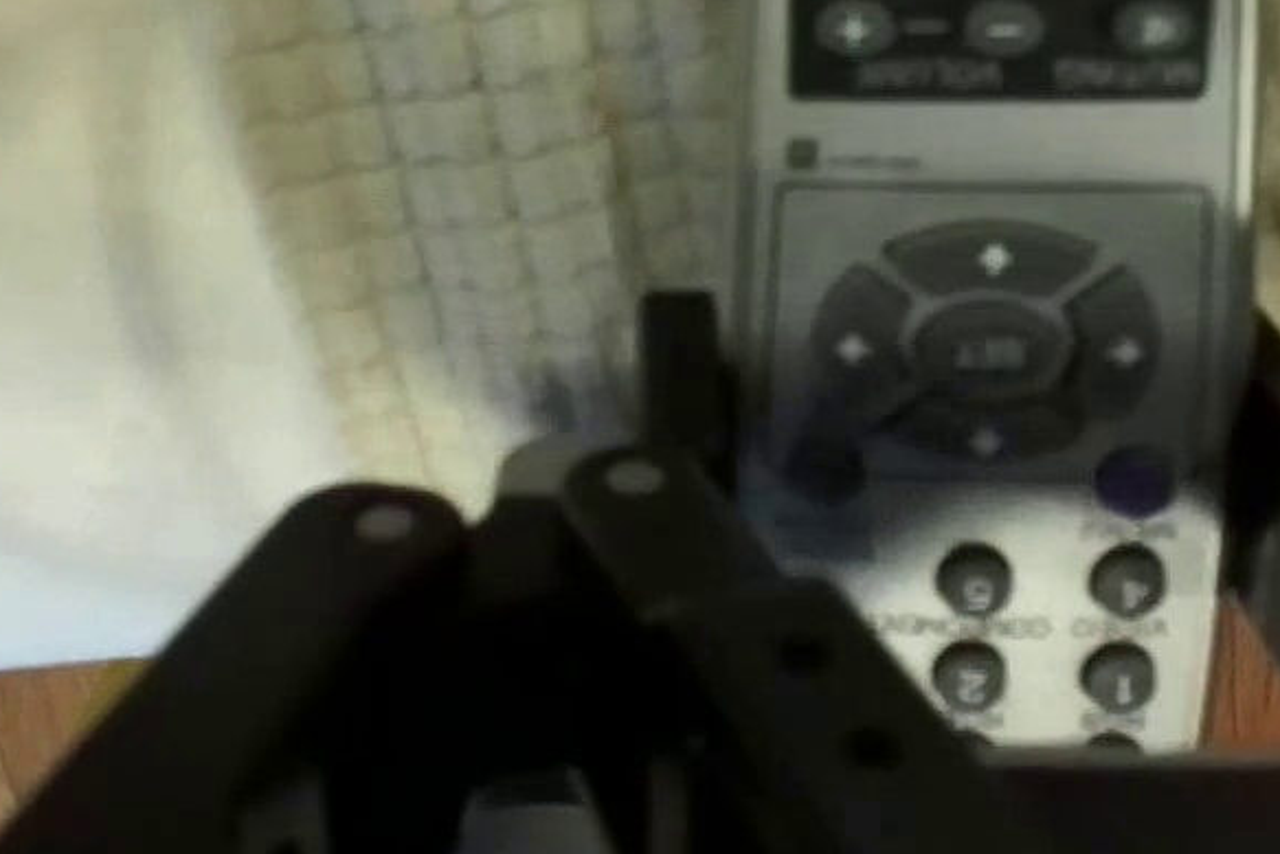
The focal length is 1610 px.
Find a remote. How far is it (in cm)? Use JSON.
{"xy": [1006, 135], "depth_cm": 14.4}
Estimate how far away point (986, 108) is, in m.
0.144
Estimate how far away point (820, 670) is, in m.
0.095
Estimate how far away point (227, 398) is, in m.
0.182
